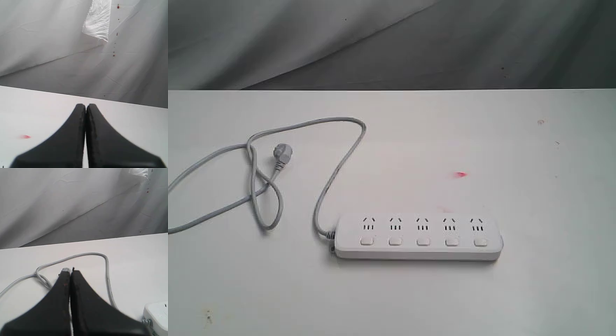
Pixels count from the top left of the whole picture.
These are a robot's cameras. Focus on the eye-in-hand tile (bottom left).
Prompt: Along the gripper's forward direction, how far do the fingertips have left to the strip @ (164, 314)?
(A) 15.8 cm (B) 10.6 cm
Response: (A) 15.8 cm

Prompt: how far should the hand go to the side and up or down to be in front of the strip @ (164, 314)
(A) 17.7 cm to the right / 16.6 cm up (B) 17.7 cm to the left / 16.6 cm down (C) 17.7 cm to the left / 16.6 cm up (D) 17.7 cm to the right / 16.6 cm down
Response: (D) 17.7 cm to the right / 16.6 cm down

